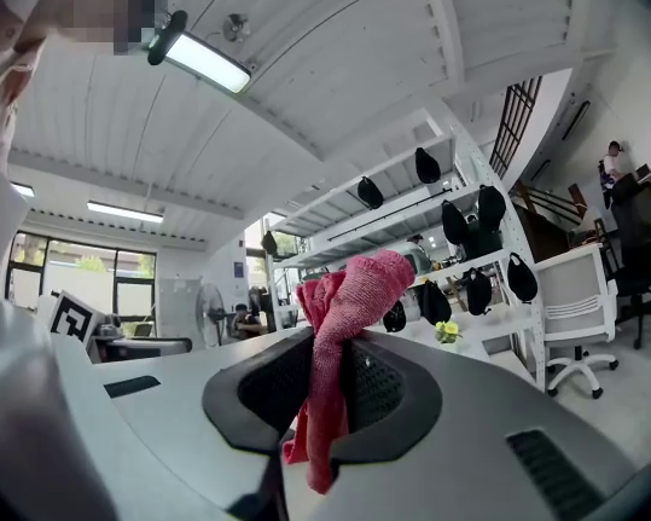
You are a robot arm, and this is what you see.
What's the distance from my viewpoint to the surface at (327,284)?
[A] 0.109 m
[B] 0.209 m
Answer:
[A]
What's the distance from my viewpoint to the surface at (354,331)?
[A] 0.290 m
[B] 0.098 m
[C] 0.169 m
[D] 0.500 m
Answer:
[B]
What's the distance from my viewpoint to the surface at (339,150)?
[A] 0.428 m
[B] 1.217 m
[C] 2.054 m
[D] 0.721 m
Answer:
[C]
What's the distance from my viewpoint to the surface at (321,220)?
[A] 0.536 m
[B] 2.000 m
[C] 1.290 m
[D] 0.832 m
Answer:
[B]
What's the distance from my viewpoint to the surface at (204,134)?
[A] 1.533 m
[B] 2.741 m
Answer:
[A]
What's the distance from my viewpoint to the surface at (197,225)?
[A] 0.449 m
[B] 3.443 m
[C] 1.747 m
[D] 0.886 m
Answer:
[B]
